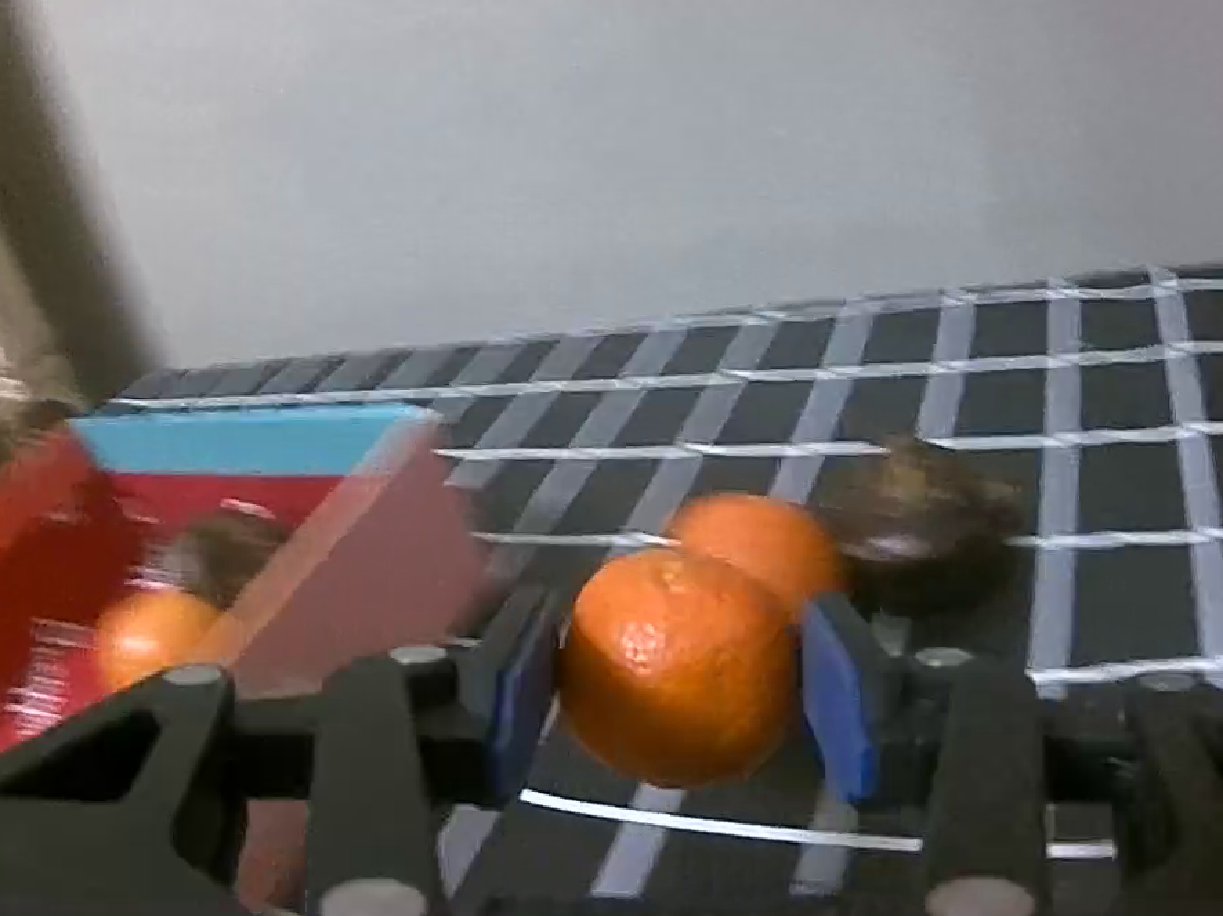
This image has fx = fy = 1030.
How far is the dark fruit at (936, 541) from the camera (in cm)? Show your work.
True size ≈ 4.3 cm
Endpoints: (887, 443), (968, 605)
Size in the image = √((968 - 887)² + (605 - 443)²) = 181 px
Depth = focal length × true size / size in the image = 1030 × 4.3 / 181 = 24.5 cm
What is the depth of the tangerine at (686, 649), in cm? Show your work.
True size ≈ 2.9 cm
Endpoints: (648, 783), (712, 560)
Size in the image = √((712 - 648)² + (783 - 560)²) = 232 px
Depth = focal length × true size / size in the image = 1030 × 2.9 / 232 = 12.9 cm
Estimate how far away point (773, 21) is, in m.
0.388
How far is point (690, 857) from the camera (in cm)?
18.5
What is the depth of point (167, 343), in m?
0.593
